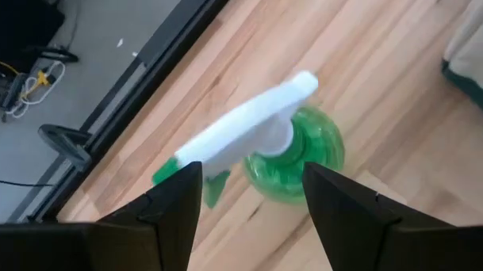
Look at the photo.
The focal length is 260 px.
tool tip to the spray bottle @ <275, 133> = 3.3 centimetres
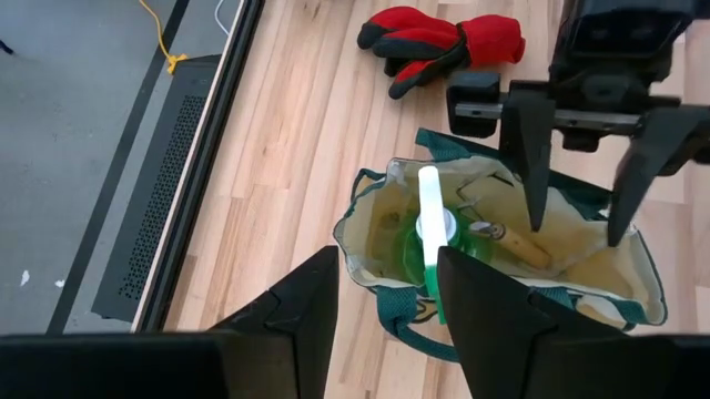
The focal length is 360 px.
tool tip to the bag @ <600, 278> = 19.5 centimetres
